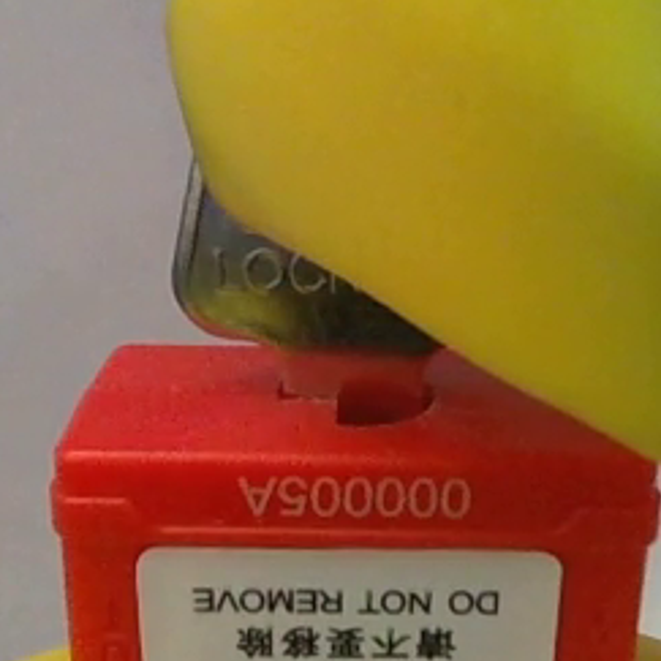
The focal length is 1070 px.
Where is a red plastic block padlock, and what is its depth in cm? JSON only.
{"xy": [354, 635], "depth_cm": 6.9}
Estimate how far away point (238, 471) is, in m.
0.066
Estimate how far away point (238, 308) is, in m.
0.071
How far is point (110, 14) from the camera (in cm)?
38.2
